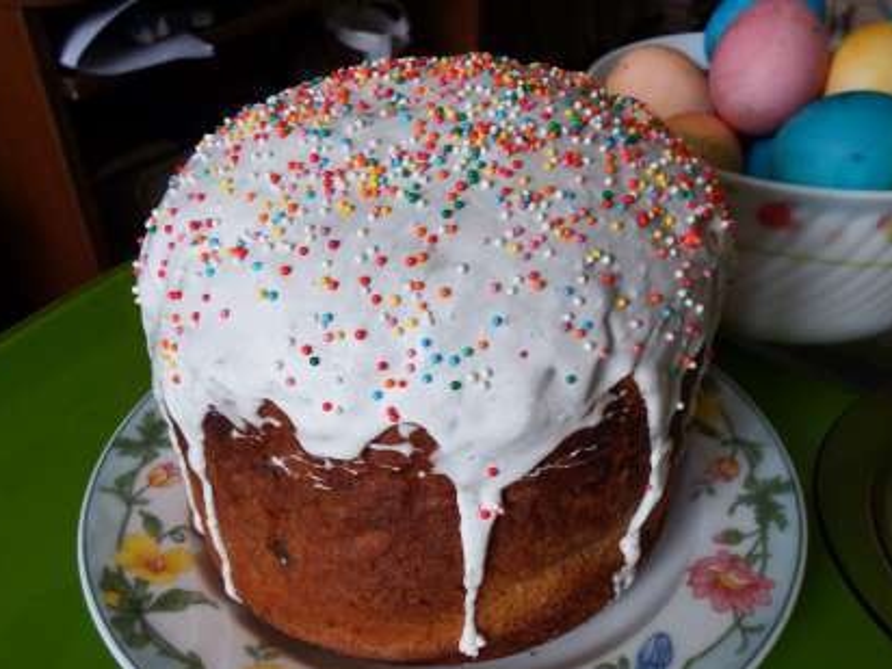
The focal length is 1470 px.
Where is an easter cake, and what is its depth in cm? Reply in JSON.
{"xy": [431, 349], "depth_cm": 41.2}
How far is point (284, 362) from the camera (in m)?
0.418
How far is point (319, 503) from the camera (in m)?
0.447
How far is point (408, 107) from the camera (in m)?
0.480
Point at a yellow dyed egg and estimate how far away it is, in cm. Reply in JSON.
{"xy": [884, 63], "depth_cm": 55.9}
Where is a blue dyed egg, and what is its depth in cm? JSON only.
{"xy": [854, 143], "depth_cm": 52.7}
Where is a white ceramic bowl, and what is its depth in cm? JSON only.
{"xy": [836, 245], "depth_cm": 54.9}
